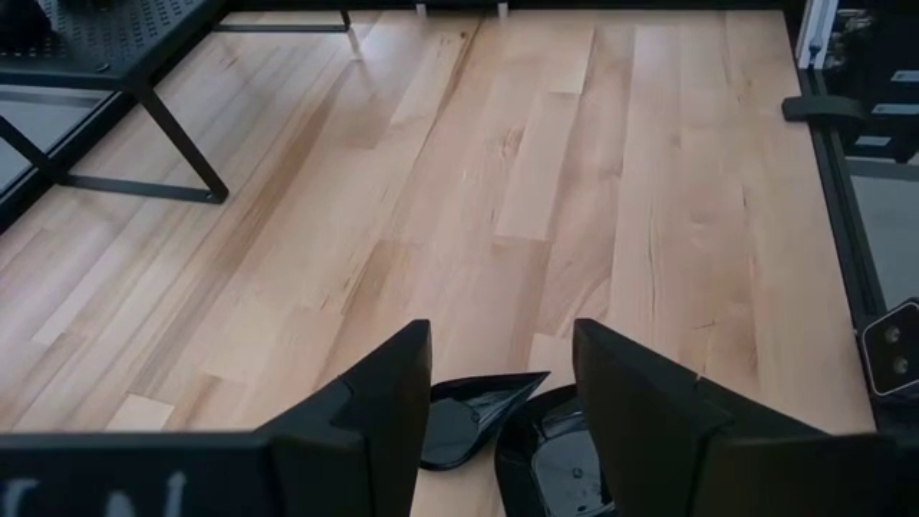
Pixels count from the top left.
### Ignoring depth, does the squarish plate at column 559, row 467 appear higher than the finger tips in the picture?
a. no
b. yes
a.

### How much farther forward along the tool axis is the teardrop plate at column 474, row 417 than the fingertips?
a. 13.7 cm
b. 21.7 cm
a.

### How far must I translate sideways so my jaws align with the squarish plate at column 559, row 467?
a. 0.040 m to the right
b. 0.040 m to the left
a.

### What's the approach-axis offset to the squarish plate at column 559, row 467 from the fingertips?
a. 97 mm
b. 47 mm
a.

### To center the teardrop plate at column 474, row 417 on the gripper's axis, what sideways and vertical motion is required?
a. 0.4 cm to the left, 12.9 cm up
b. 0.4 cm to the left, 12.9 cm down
b.

